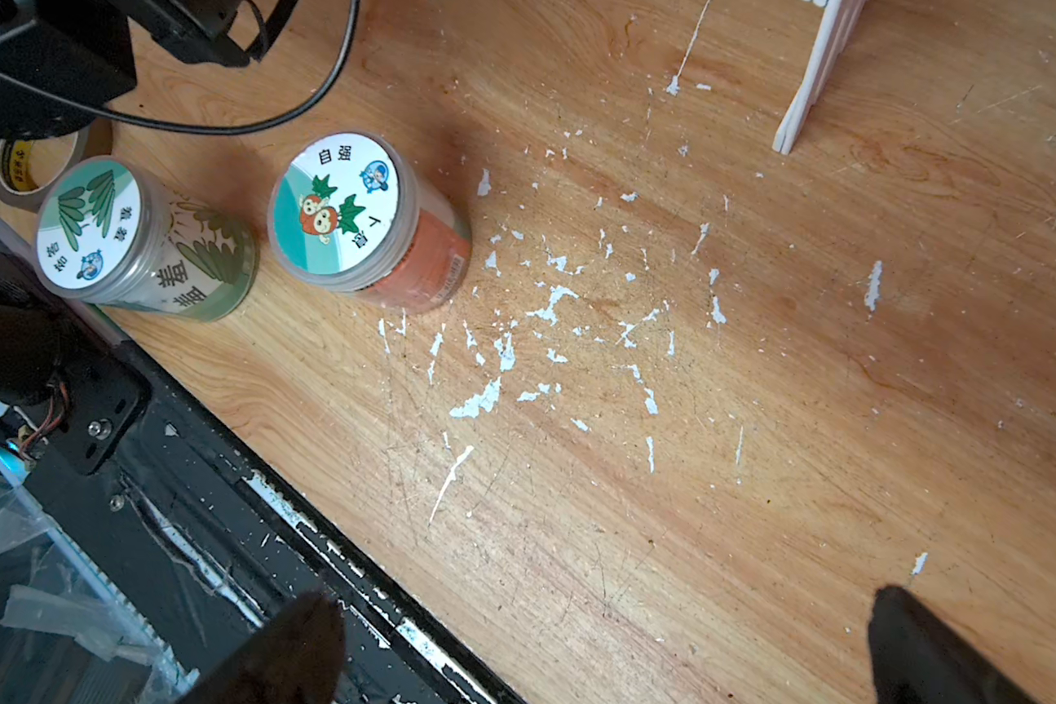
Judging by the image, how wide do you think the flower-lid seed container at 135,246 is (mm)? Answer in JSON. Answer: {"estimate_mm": 74}
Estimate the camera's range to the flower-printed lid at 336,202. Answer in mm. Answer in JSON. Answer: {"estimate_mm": 295}
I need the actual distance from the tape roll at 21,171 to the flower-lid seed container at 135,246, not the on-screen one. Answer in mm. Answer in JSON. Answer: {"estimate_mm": 263}
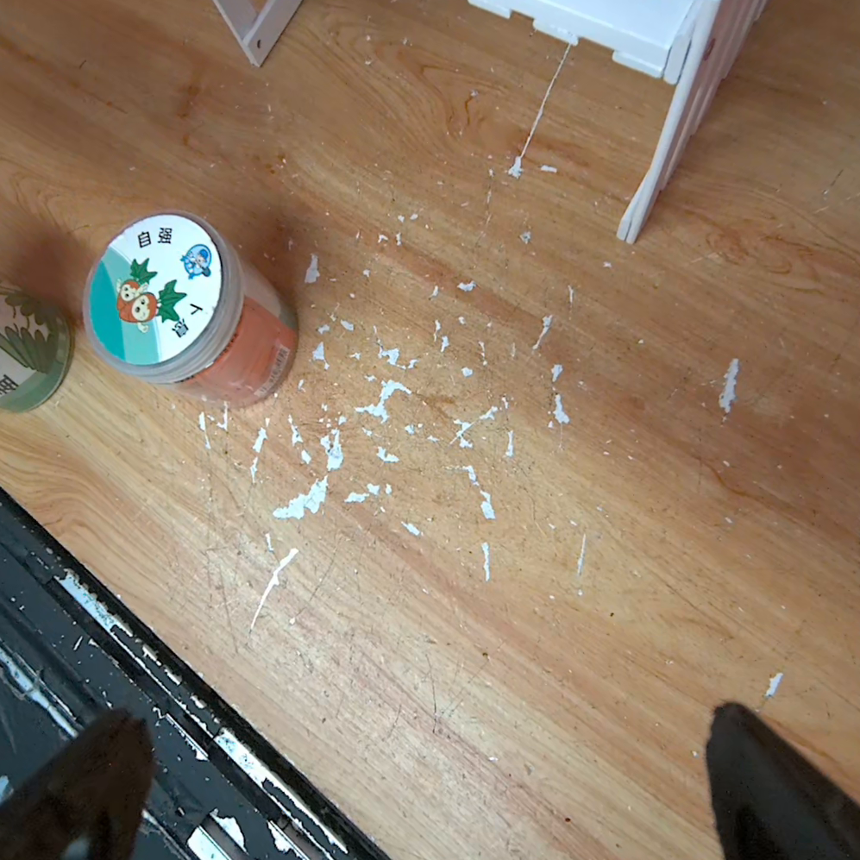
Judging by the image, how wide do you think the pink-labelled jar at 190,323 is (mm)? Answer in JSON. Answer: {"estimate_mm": 75}
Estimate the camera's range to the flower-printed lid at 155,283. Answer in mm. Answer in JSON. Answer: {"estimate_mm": 294}
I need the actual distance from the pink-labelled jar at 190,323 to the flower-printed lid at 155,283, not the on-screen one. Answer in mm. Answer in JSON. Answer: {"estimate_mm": 30}
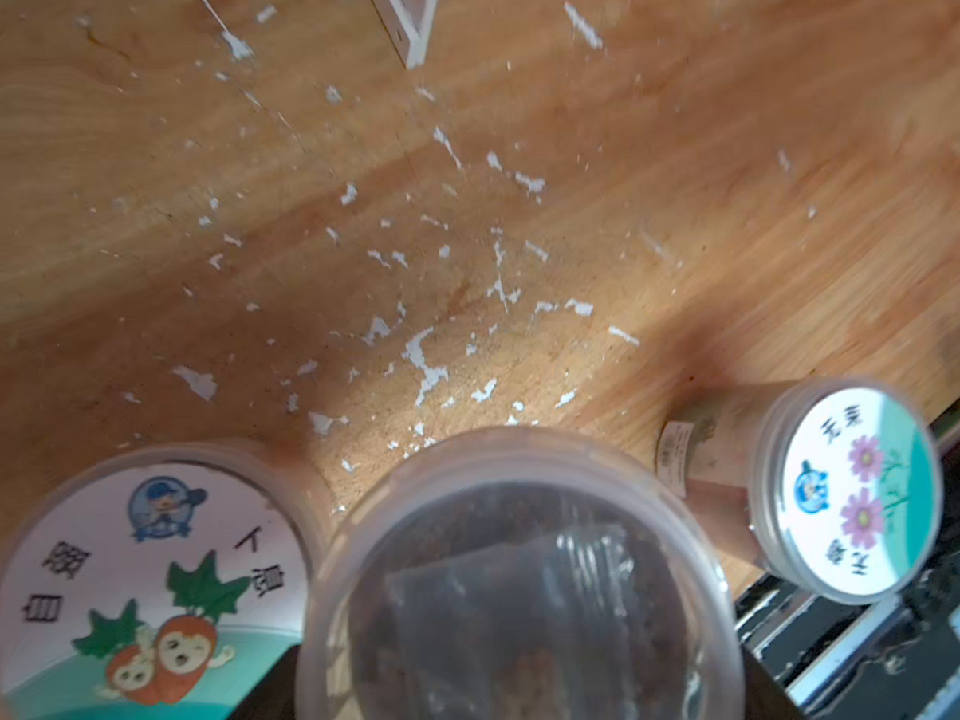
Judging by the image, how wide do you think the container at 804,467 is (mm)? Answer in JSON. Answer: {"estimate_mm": 78}
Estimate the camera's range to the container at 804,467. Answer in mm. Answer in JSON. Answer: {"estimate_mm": 204}
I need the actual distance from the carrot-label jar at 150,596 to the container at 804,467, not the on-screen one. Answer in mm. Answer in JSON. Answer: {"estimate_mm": 217}
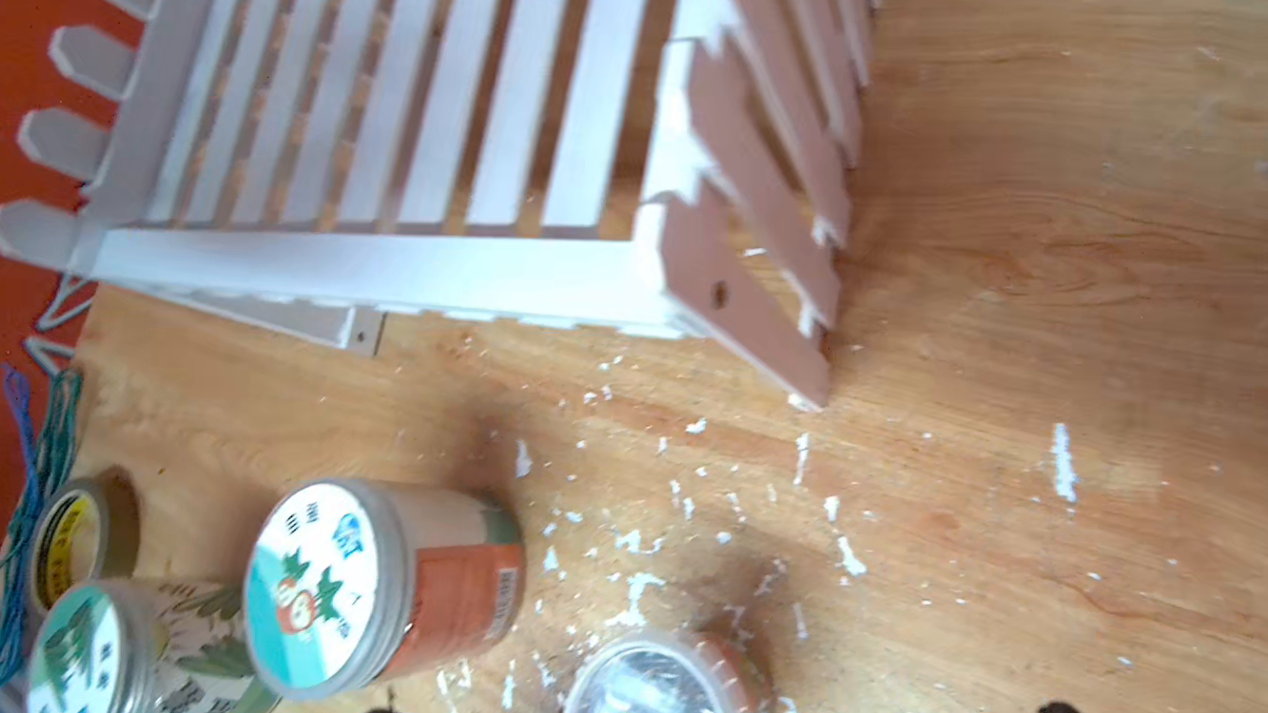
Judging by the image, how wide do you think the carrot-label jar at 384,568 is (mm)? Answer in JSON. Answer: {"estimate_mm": 79}
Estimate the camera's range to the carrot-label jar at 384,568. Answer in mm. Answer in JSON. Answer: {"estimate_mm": 253}
